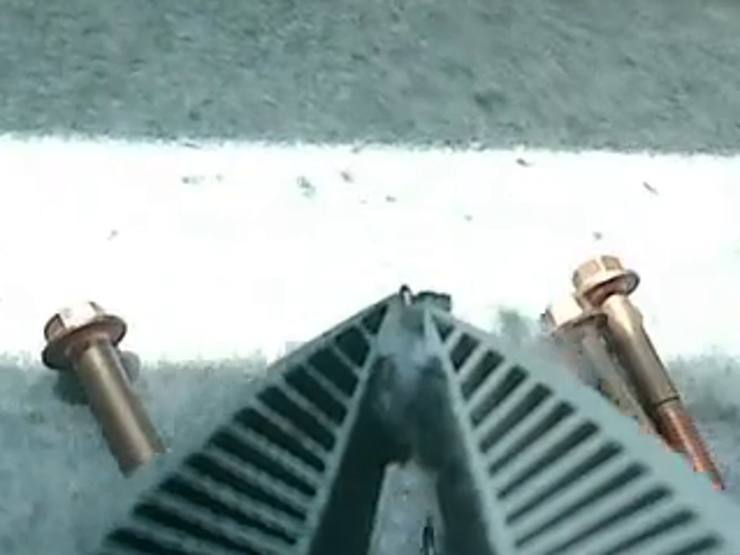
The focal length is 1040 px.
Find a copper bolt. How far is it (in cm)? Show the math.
Position in the image: (601, 282)
Endpoints: (592, 258), (722, 481)
Apparent span = sqrt((722 - 592)^2 + (481 - 258)^2) = 258 px
Actual span: about 6.7 cm
Depth = focal length * actual span / apparent span = 1040 * 6.7 / 258 = 27.0 cm
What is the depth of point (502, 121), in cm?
34.9
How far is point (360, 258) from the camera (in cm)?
29.8
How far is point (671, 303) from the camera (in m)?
0.310
